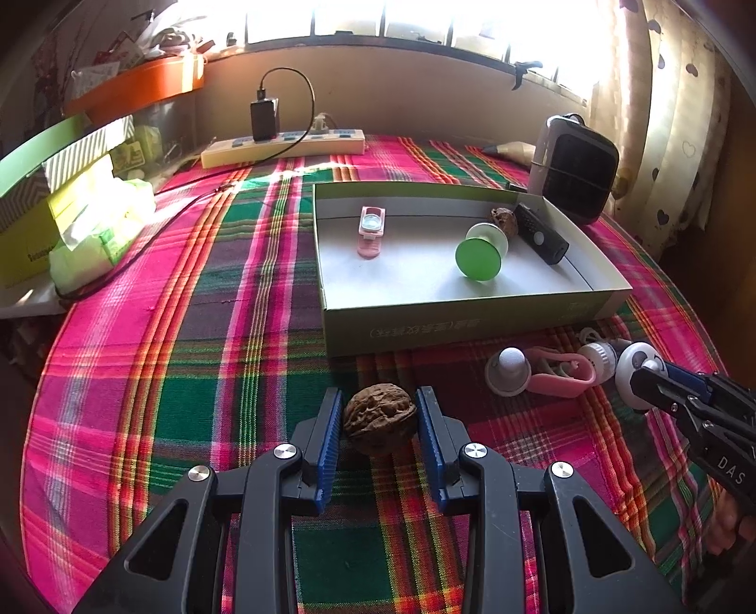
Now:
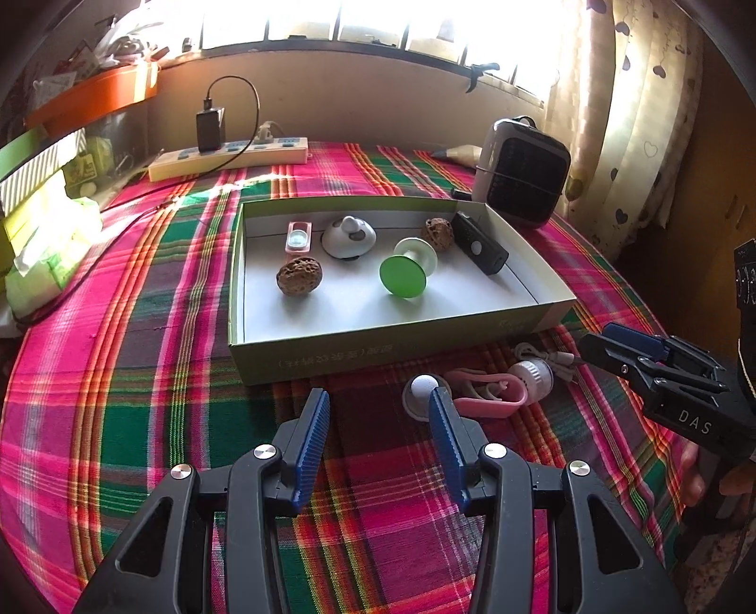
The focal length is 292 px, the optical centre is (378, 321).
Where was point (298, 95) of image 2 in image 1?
[348, 89]
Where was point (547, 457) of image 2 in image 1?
[609, 438]
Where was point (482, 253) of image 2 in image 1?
[544, 244]
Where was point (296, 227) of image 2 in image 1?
[369, 211]
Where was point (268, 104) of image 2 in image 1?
[320, 97]
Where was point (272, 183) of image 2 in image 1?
[333, 171]
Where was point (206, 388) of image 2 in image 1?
[283, 360]
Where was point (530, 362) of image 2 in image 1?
[597, 344]
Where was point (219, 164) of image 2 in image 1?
[276, 152]
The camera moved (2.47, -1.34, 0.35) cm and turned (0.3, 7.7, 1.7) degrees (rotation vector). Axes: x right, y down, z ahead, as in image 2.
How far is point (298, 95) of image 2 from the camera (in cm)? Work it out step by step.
Match in image 1: (348, 89)
Lens distortion: too large to triangulate
Depth by eye ≈ 42.9 cm
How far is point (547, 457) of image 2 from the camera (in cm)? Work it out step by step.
Match in image 1: (609, 438)
Lens distortion: too large to triangulate
Depth by eye ≈ 14.0 cm
